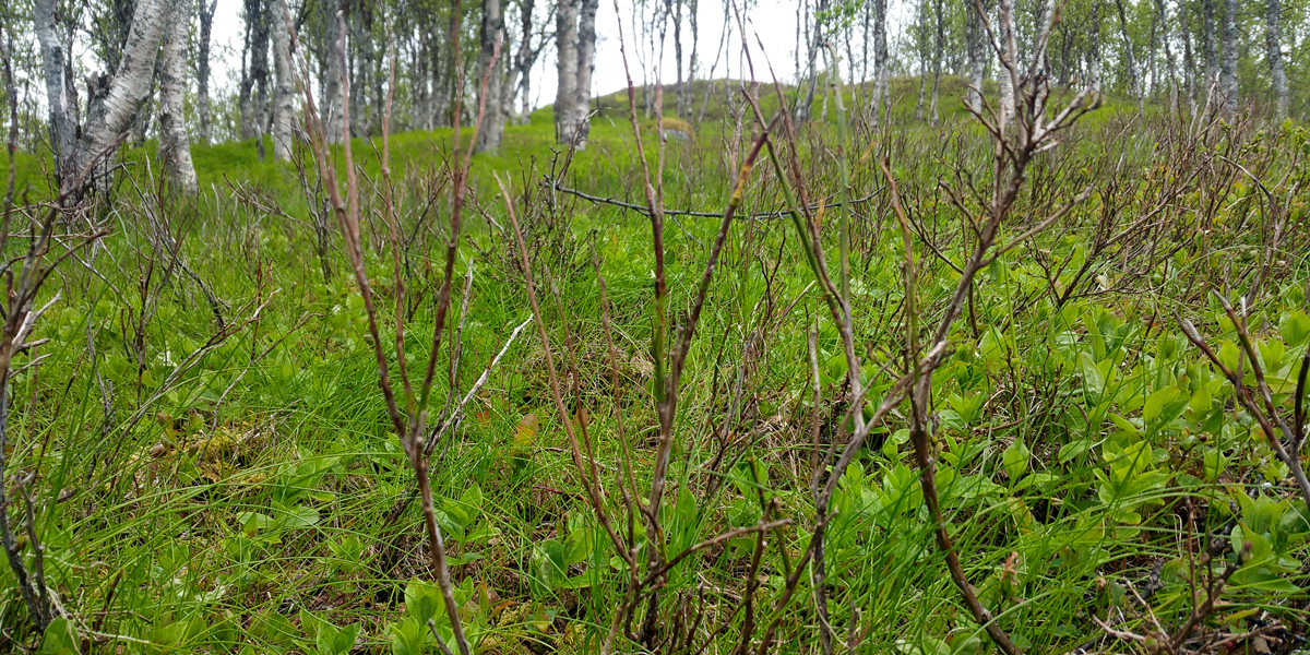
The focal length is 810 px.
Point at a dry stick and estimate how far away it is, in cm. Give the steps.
Location: (556, 385)
Edges: (496, 176), (623, 561)
Apparent span = √((623 − 496)² + (561 − 176)²) = 405 px
Real span ≈ 22.0 cm
Distance = focal length × real span ÷ apparent span = 810 × 22.0 ÷ 405 = 44.0 cm
